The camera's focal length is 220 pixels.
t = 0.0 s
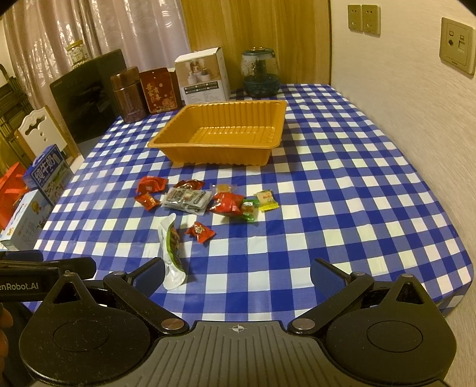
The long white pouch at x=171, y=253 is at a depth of 11.1 in.
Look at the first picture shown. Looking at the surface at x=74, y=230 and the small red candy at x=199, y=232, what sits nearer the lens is the small red candy at x=199, y=232.
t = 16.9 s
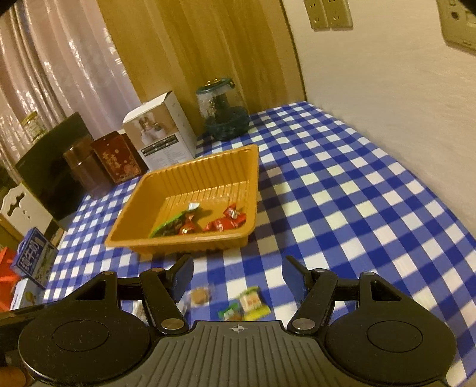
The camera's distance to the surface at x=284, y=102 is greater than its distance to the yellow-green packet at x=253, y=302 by 18.1 in.
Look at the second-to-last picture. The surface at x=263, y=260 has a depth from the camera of 11.4 in.
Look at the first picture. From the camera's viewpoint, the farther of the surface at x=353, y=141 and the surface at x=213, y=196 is the surface at x=353, y=141.
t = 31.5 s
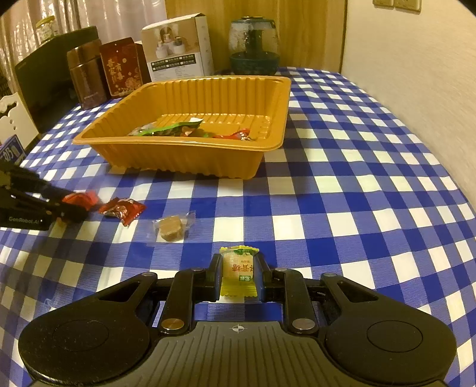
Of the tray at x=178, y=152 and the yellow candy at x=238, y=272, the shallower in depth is the yellow candy.
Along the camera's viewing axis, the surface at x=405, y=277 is 5.9 in out.
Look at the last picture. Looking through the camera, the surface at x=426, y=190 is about 8.8 in away.
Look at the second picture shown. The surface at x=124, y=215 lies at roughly 15.7 in from the camera.
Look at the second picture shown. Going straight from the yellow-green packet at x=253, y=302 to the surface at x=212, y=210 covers 8.3 in.
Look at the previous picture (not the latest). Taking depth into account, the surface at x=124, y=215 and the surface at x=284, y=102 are 23.7 in apart.
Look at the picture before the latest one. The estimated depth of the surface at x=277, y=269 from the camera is 11.3 in.
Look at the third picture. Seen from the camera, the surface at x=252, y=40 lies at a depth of 17.0 in.
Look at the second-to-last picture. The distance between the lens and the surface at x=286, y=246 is 12.2 in.
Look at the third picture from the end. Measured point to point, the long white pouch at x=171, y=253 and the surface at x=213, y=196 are 5.4 in apart.
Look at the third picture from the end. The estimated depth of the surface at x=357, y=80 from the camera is 22.0 in.
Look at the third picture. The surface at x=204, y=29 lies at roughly 17.7 in from the camera.
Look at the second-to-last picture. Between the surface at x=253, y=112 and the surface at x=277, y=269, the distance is 22.2 in.
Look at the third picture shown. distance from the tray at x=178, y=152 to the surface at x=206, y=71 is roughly 14.5 in
